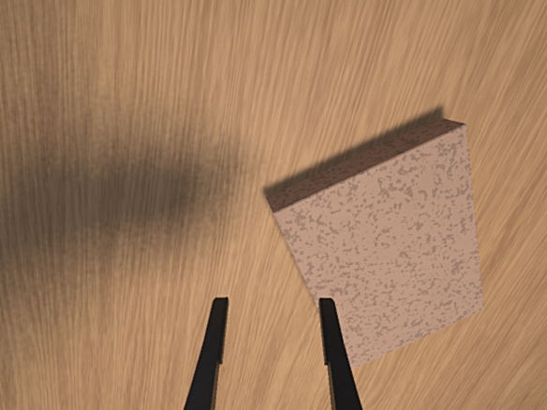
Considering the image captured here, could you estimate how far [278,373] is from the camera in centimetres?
29.6

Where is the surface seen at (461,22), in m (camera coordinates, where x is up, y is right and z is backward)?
(0.112, 0.116, -0.196)

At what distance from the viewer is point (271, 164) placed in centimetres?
20.9

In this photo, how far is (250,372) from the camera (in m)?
0.288

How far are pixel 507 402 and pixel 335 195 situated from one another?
428mm

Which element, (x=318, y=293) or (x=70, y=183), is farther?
(x=318, y=293)

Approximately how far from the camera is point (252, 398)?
11.95 inches

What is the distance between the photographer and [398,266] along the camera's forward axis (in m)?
0.233

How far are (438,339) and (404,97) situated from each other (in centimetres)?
25.3

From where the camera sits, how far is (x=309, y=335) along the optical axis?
0.928 ft

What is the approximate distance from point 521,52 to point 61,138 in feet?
0.971

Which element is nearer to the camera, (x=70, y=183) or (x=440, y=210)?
(x=70, y=183)

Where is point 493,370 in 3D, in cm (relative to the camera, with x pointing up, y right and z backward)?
(-19.5, 25.8, -36.6)

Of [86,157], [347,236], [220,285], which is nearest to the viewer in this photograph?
[86,157]

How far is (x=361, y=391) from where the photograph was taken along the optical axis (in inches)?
13.13

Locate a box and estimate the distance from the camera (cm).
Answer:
(390, 239), 22.0 cm

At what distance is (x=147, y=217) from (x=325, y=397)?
267mm

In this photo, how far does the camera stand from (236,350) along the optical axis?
27.3 cm
